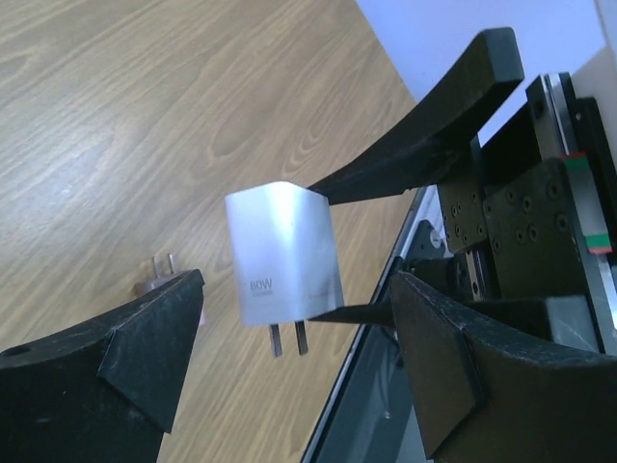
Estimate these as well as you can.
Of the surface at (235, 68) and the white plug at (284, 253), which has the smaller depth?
white plug at (284, 253)
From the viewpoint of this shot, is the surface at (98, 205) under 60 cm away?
yes
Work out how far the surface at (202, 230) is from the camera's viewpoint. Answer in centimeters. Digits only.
33.4
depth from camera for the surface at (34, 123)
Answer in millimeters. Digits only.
259
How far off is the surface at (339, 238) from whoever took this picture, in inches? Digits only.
17.9
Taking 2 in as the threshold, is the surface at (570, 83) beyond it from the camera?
yes
